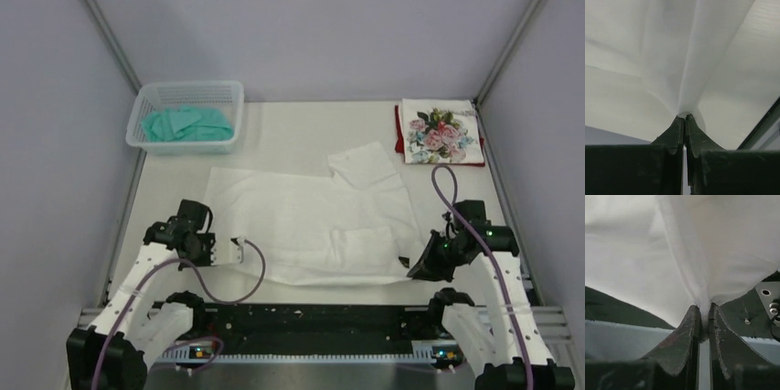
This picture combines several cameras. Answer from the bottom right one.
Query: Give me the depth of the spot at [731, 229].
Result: 0.190 meters
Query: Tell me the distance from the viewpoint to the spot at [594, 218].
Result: 0.286 meters
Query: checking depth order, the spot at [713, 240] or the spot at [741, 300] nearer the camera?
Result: The spot at [713, 240]
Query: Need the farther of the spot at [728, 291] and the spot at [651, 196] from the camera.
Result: The spot at [651, 196]
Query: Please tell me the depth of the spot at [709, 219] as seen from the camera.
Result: 0.195 meters
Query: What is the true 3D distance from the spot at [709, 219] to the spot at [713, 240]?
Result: 0.017 meters
